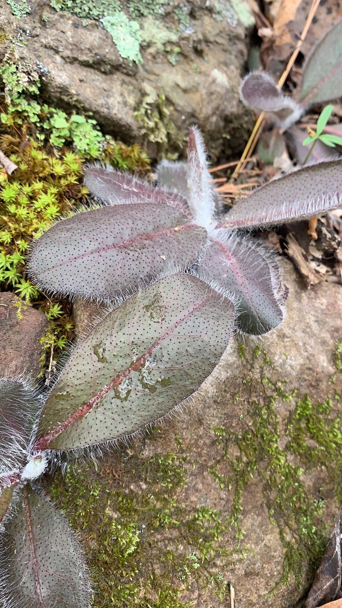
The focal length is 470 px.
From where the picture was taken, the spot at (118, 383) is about 0.145 m away.
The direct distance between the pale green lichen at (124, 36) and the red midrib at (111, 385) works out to 0.155 m.
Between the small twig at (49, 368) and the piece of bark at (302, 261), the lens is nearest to the small twig.
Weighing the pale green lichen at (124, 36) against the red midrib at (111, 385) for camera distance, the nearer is the red midrib.
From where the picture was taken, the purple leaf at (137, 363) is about 0.145 m away.
